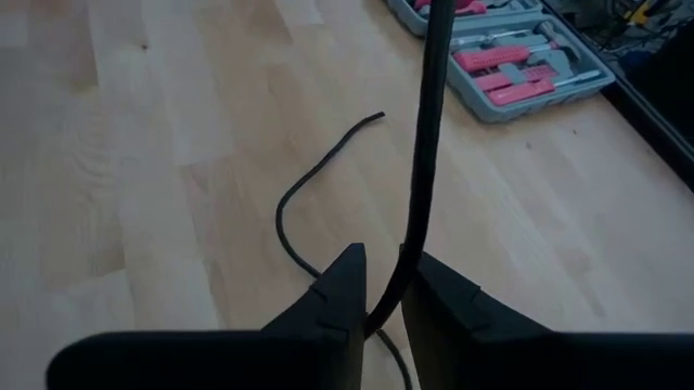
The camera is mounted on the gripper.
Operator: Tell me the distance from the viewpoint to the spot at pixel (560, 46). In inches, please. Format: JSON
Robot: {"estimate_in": 16.7}
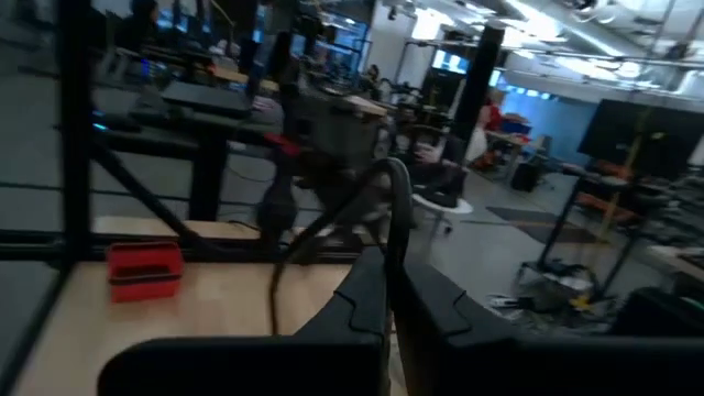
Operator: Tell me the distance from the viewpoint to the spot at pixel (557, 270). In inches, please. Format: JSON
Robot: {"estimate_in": 118.0}
